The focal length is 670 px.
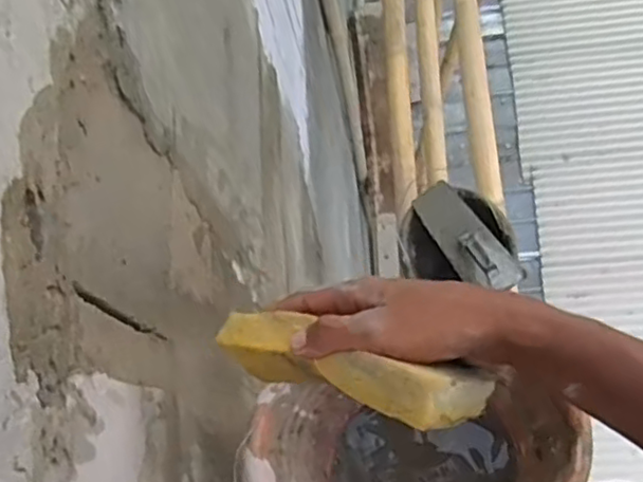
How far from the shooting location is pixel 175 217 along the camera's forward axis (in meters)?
0.632

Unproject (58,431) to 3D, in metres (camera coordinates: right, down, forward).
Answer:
(-0.140, 0.106, 0.378)

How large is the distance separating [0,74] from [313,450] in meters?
0.457

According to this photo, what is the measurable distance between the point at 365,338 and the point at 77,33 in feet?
0.898

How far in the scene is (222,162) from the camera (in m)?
0.822

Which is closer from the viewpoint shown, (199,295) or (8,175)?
(8,175)

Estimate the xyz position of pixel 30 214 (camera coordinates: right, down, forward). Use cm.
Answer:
(-15.0, -1.2, 37.8)

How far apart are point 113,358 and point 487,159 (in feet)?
4.264

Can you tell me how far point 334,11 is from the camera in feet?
7.901

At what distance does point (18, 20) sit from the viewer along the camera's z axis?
380mm

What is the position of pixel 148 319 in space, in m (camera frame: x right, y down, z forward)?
(-0.130, 0.064, 0.541)

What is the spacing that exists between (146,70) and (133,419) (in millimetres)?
284

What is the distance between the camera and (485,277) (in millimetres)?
1314

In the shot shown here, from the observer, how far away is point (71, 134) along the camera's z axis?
0.442 meters

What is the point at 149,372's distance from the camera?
0.522m

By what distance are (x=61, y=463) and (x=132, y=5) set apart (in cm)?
36.1

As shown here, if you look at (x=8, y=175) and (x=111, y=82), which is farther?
(x=111, y=82)

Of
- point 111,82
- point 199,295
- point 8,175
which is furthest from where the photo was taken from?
point 199,295

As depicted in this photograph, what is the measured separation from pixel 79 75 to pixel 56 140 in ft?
0.222

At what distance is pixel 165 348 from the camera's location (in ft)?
1.855

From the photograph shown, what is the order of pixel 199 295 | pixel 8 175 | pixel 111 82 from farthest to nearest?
pixel 199 295
pixel 111 82
pixel 8 175

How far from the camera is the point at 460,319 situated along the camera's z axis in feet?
1.252
